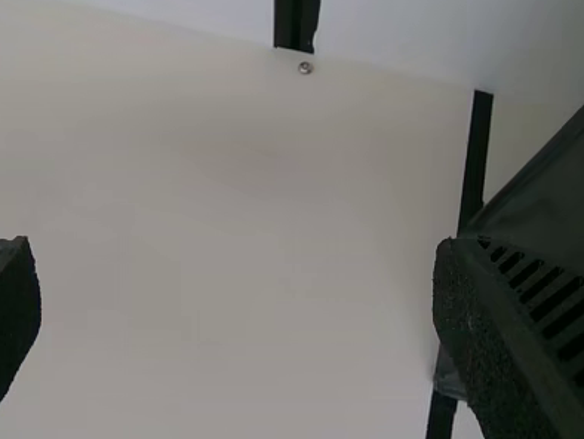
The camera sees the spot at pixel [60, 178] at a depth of 19 inches.
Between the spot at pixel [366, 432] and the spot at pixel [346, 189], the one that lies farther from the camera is the spot at pixel [346, 189].
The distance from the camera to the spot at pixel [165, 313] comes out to 18 inches.
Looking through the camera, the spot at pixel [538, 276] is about 4 inches away.
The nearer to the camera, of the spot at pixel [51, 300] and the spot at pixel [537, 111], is the spot at pixel [51, 300].
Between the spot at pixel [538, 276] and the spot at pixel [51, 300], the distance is 17 inches.
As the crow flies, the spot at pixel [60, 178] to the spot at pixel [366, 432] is 13 inches.
